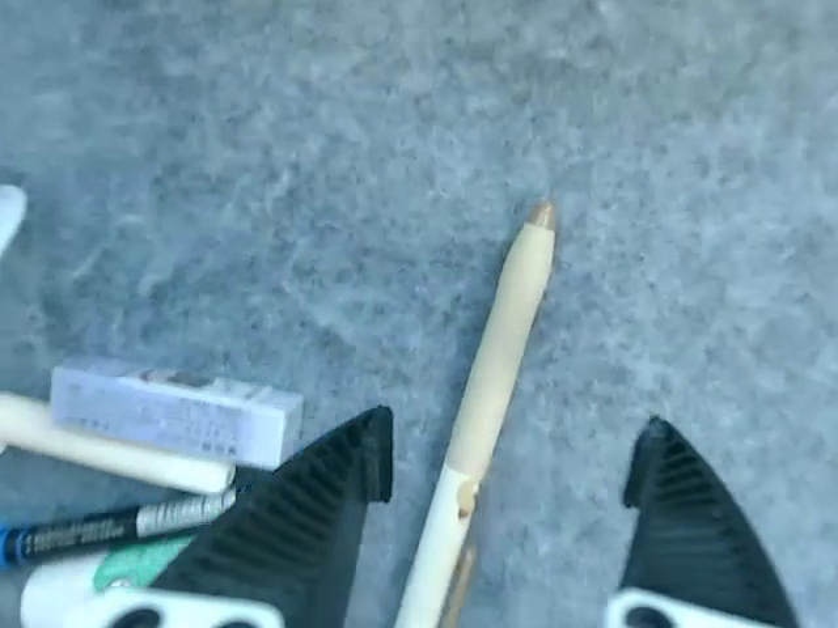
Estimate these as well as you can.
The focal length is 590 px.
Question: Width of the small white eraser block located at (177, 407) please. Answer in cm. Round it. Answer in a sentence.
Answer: The small white eraser block located at (177, 407) measures 2 centimeters across.

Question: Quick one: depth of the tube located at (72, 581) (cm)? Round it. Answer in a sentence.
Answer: The camera is separated from the tube located at (72, 581) by 16 centimeters.

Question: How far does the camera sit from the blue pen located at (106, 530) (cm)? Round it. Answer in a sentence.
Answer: The blue pen located at (106, 530) lies at roughly 16 centimeters from the camera.

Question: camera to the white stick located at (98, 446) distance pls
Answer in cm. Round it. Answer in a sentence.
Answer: The range from the camera to the white stick located at (98, 446) is 15 centimeters.

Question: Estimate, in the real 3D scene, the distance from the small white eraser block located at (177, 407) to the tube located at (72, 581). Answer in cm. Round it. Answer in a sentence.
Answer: The small white eraser block located at (177, 407) and the tube located at (72, 581) sit about 6 centimeters from each other.

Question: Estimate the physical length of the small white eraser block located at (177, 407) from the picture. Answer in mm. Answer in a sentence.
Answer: The longest measurement of the small white eraser block located at (177, 407) is around 63 millimeters.

